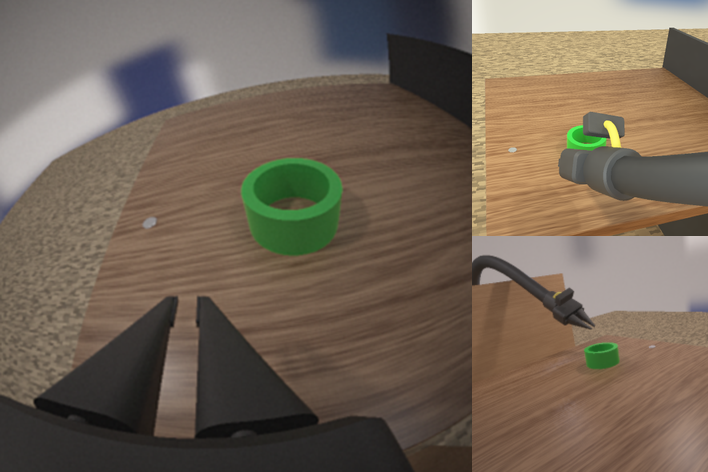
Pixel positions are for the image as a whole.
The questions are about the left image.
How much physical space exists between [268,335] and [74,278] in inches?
67.58

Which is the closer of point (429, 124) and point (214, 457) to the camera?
point (214, 457)

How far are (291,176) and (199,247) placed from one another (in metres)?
0.13

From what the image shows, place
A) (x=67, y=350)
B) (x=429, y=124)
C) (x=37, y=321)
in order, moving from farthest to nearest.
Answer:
(x=37, y=321)
(x=67, y=350)
(x=429, y=124)

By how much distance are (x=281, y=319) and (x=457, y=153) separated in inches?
16.94

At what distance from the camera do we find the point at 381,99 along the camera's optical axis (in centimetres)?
47.4

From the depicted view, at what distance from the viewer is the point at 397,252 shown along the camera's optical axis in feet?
0.66

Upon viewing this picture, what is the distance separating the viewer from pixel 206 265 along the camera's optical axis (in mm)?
240

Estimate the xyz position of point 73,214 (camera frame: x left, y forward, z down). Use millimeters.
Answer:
(1681, 2055, -226)

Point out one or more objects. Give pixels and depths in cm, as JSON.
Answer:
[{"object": "coin", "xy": [149, 222], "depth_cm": 30.6}]

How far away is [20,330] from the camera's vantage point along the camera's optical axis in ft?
3.75

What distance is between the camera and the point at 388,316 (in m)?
0.16

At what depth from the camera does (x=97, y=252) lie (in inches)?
61.03

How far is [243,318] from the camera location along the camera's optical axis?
0.19 meters

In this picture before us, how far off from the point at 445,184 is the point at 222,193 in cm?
32.9

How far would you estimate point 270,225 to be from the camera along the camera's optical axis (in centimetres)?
20.5

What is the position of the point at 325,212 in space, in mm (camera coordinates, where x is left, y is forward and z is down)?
(-75, 190, -20)

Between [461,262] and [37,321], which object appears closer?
[461,262]
